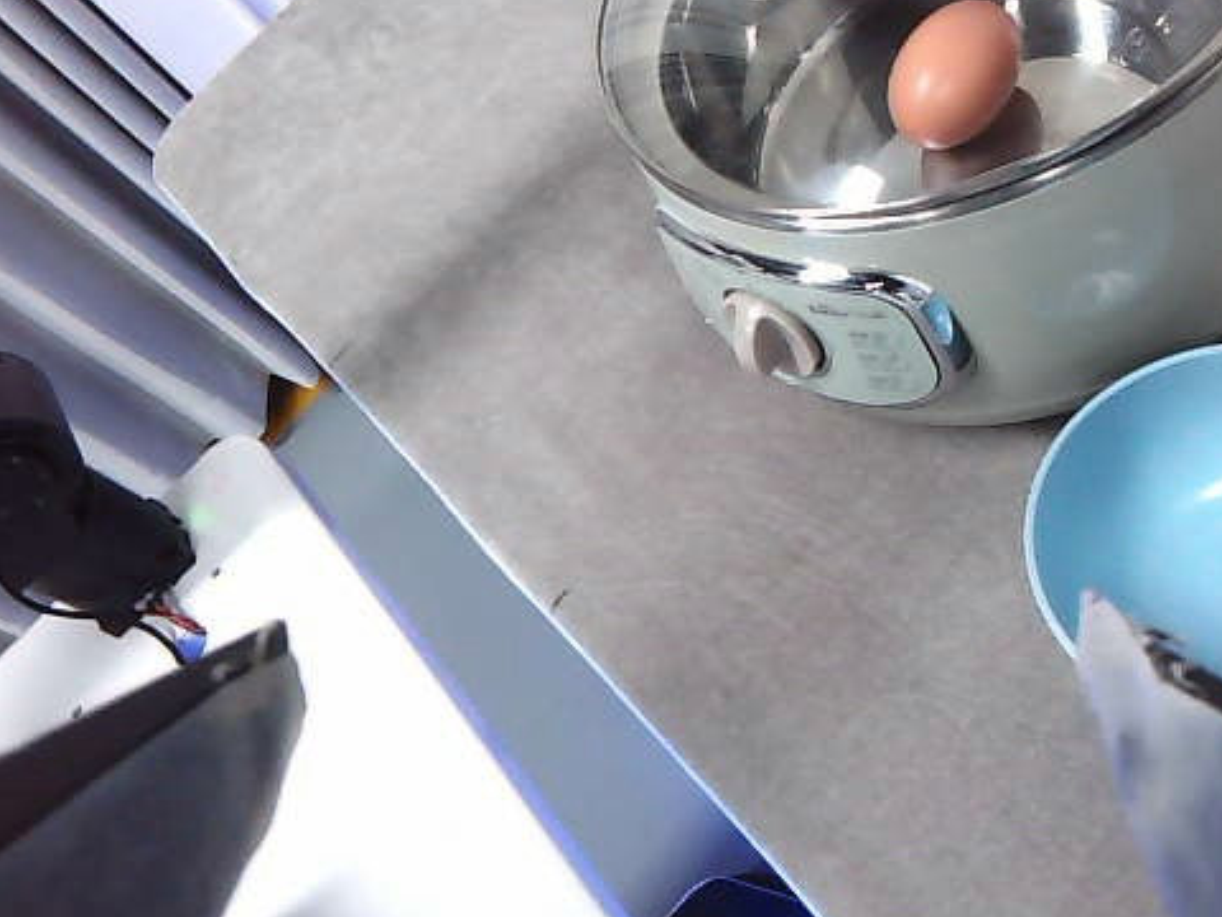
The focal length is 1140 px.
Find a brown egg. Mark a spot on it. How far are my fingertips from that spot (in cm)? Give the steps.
Where the fingertips would meet: pixel (704, 651), depth ≈ 13.4 cm
Brown egg: pixel (953, 75), depth ≈ 40.4 cm
Ahead = object depth − fingertip depth = 40.4 − 13.4 = 27.0 cm
Right of the fingertips ≈ 8.7 cm
Down from the fingertips ≈ -15.0 cm
Straight-line distance = √(ahead² + right² + down²) = √(27.0² + 8.7² + (-15.0)²) = 32.1 cm
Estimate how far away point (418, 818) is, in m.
0.458
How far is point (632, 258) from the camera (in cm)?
55.1
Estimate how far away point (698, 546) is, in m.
0.456
